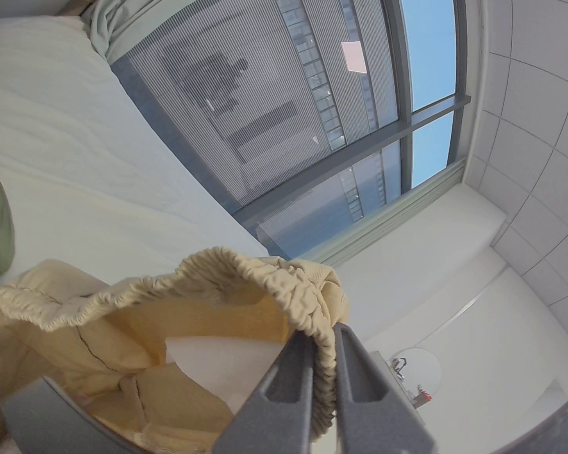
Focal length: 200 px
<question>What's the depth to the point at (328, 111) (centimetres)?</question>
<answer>126 centimetres</answer>
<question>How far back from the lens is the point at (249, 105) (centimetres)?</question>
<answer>110 centimetres</answer>
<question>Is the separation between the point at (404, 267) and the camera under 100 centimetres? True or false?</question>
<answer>False</answer>
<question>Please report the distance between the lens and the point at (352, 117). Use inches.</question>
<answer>53 inches</answer>
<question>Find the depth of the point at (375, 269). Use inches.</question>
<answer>81 inches</answer>
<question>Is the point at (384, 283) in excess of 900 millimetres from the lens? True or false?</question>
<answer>True</answer>
